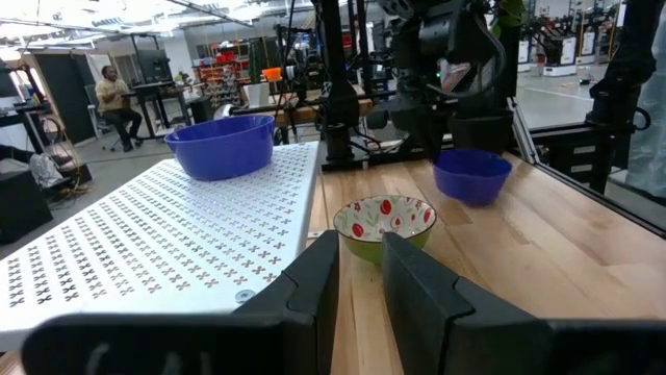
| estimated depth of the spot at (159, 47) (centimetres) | 389.6 |
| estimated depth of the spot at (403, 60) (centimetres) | 45.7 |
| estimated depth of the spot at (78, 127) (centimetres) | 366.9 |
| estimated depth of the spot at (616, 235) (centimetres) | 37.1 |
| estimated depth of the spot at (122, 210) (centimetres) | 31.7 |
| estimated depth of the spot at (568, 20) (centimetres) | 339.0 |
